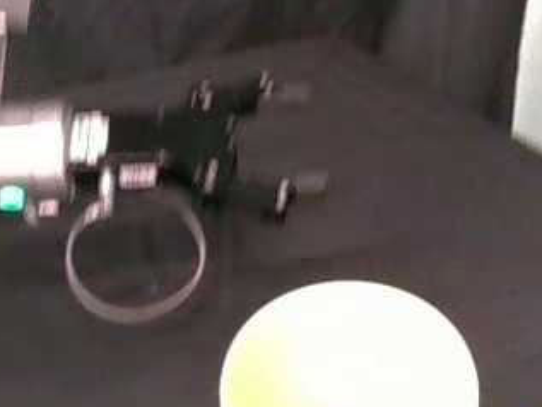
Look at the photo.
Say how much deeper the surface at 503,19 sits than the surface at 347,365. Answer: Around 64.5 cm.
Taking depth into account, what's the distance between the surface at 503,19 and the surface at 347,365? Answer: Around 74.7 cm.
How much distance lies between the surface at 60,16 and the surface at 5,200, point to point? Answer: Around 44.0 cm.
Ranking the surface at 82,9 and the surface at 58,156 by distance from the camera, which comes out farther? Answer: The surface at 82,9.
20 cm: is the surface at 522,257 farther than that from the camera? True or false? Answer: True.
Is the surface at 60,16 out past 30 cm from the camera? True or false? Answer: True.
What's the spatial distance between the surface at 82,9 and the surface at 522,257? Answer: Around 56.0 cm.
